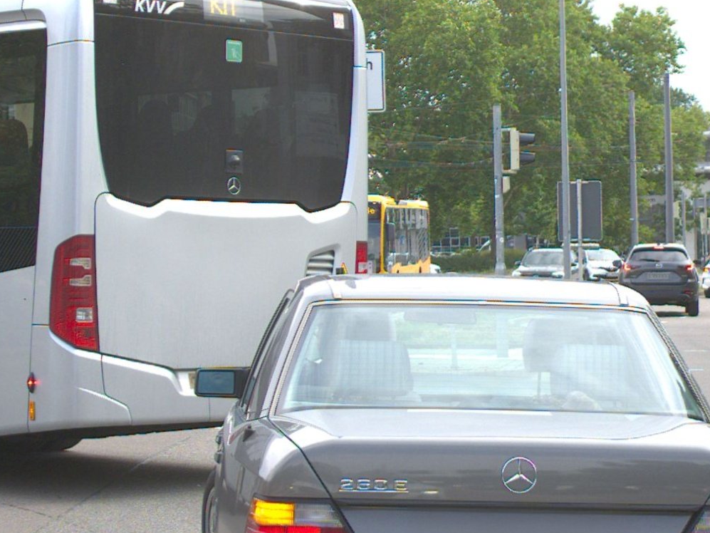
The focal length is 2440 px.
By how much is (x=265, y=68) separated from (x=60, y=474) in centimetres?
324

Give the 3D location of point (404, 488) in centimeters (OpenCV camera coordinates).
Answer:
(13, 59, 655)

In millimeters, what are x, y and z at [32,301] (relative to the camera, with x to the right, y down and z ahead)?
(-1920, 205, 14552)

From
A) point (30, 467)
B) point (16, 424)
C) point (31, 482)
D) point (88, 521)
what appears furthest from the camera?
point (30, 467)

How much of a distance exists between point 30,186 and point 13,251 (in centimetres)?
47

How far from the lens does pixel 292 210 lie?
15061mm

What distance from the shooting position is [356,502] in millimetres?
6530

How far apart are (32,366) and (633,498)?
8460 millimetres

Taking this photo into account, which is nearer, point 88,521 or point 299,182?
point 88,521

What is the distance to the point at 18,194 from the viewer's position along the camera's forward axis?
49.0 ft

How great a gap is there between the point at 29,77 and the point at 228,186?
3497mm

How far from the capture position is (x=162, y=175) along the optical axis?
1445 centimetres

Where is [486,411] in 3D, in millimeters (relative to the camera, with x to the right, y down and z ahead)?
(389, 428, 7261)

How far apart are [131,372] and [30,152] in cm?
171

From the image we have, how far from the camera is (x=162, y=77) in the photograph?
1446 centimetres

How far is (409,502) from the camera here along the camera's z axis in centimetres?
648

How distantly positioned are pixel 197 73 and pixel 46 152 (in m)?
1.20

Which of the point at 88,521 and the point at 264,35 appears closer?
the point at 88,521

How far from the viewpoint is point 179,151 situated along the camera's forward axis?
575 inches

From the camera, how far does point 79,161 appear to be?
14248mm

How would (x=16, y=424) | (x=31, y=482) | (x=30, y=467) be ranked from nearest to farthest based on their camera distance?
(x=16, y=424), (x=31, y=482), (x=30, y=467)

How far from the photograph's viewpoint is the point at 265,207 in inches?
593

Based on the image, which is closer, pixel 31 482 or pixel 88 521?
pixel 88 521
